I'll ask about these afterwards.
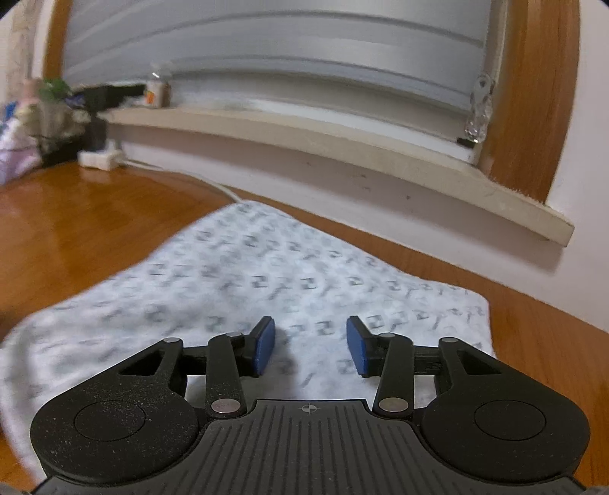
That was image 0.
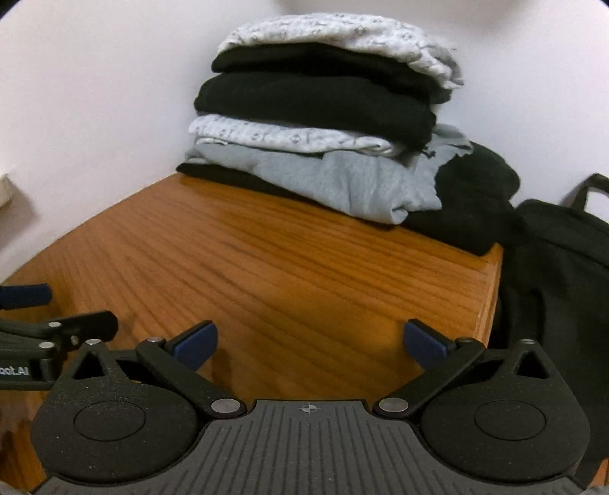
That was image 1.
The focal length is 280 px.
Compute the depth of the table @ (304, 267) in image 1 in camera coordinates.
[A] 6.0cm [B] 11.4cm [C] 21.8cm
[C] 21.8cm
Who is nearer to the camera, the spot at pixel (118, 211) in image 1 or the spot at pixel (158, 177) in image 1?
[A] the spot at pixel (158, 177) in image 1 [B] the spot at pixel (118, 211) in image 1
[B] the spot at pixel (118, 211) in image 1
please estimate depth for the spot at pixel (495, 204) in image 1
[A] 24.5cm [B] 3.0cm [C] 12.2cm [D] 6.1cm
[A] 24.5cm
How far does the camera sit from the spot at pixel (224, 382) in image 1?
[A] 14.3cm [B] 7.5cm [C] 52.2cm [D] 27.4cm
[A] 14.3cm
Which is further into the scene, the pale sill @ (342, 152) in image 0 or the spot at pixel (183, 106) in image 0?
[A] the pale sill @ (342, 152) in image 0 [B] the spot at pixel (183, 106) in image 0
[B] the spot at pixel (183, 106) in image 0
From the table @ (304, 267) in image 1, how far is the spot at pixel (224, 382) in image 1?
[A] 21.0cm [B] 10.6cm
[B] 10.6cm
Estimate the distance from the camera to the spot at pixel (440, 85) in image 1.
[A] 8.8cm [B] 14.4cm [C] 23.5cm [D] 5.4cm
[C] 23.5cm
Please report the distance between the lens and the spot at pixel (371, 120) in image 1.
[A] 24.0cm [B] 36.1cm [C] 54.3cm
[A] 24.0cm
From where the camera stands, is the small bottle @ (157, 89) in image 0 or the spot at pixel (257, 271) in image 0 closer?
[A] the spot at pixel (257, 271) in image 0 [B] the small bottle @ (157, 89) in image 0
[A] the spot at pixel (257, 271) in image 0
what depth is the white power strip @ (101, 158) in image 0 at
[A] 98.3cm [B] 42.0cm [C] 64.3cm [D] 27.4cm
[B] 42.0cm
